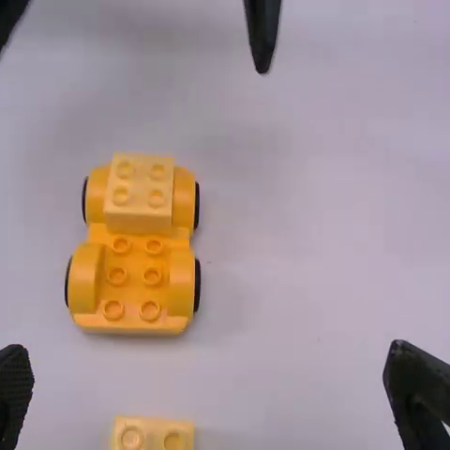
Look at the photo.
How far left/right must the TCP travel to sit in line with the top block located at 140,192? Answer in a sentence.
For the fingers to line up with the top block located at 140,192, the hand should shift 3.1 centimeters to the left.
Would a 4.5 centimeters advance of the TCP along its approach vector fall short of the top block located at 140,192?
yes
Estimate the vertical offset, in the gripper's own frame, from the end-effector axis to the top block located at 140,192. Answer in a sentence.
In the end effector frame, the vertical misalignment between the approach axis and the top block located at 140,192 is 1.3 centimeters up.
